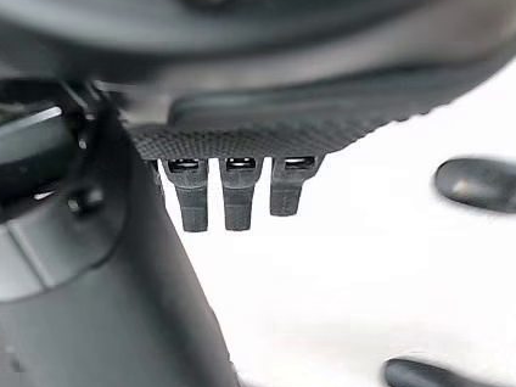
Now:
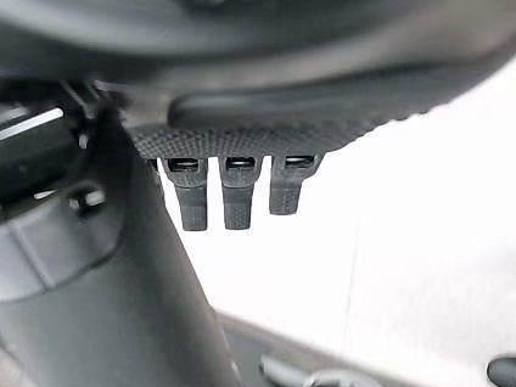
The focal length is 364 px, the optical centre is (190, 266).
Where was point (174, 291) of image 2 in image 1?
on the gripper
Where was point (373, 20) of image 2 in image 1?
on the gripper
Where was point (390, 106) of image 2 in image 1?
on the gripper
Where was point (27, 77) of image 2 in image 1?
on the gripper
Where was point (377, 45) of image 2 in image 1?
on the gripper
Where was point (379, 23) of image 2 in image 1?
on the gripper
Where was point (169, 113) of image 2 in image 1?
on the gripper
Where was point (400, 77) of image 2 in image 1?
on the gripper
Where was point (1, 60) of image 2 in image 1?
on the gripper
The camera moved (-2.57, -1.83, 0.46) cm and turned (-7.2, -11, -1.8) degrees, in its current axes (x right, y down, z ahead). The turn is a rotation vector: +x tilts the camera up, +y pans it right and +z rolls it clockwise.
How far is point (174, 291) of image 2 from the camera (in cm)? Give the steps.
Match in image 1: it moves with the camera, so can't triangulate
Estimated depth: about 5.9 cm
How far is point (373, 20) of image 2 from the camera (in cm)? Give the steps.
Match in image 1: it moves with the camera, so can't triangulate
Estimated depth: about 3.9 cm
